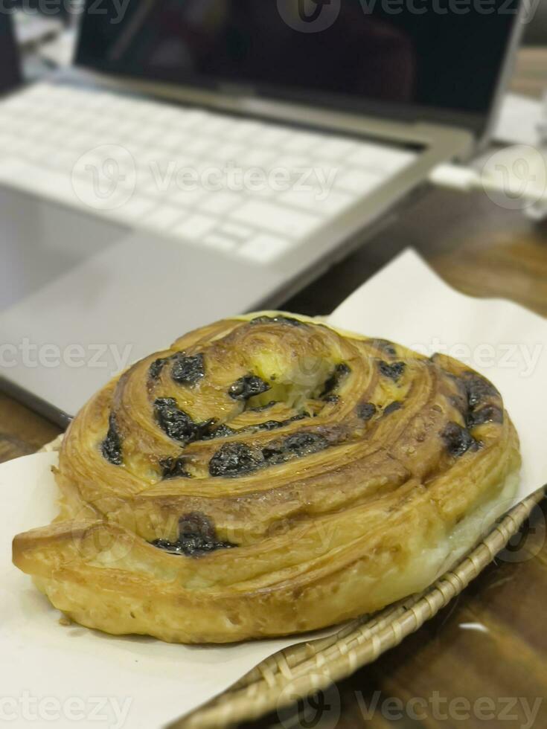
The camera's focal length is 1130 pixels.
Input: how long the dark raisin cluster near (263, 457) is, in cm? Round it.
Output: 3 centimetres
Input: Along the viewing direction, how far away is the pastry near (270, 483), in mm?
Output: 279 millimetres
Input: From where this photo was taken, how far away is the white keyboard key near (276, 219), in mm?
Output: 426 millimetres
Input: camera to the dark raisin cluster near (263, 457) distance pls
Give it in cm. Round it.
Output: 29 centimetres
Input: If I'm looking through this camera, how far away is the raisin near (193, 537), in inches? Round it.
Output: 11 inches
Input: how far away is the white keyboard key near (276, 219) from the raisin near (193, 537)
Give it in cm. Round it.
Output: 18 centimetres
